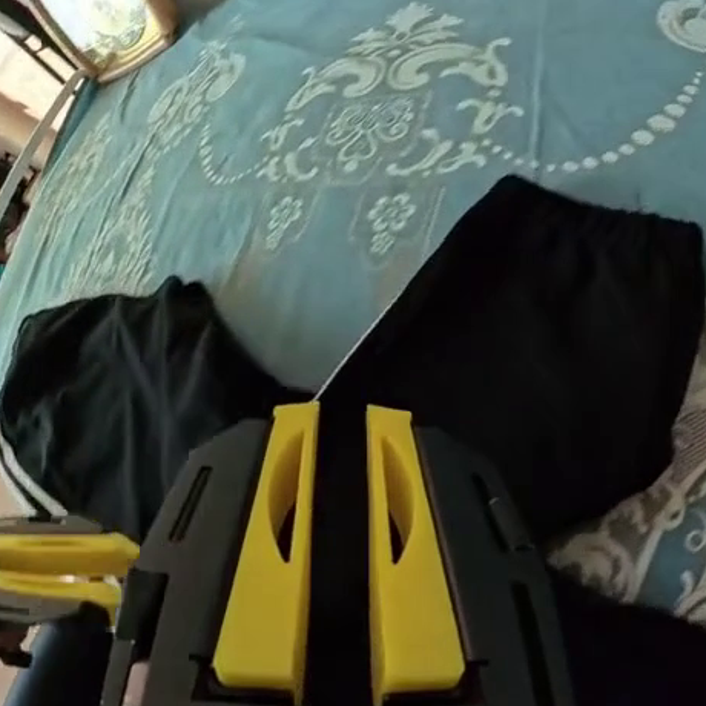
Depth reading at pixel (697,260), in meters? 0.263
What depth would a depth sensor at the camera report for pixel (425,250), in meters? 0.396
Work out how far pixel (574,94) is from the camera's viewpoint. I need it in meters. 0.377
Give the depth of pixel (160,138) relative to the camera. I need it in meters. 0.794
Is it the case that pixel (180,128) is closer to the camera than pixel (146,310)? Return a boolean. false
Give me the depth of pixel (172,416). I need it in meters. 0.466
